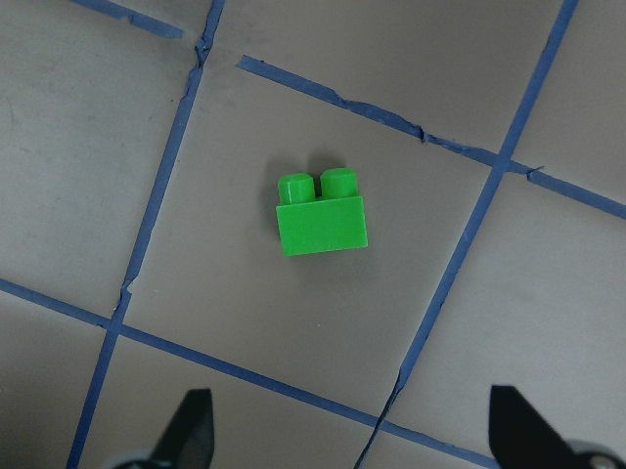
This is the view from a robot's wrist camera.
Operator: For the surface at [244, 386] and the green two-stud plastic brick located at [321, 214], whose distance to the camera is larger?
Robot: the surface at [244, 386]
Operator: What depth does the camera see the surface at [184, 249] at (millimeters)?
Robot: 364mm
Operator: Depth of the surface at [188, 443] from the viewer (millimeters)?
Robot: 119mm
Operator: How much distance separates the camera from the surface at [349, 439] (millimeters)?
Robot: 392mm
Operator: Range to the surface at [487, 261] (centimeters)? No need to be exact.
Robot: 36cm
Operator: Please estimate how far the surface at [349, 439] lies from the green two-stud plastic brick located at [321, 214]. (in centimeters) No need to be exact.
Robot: 21cm
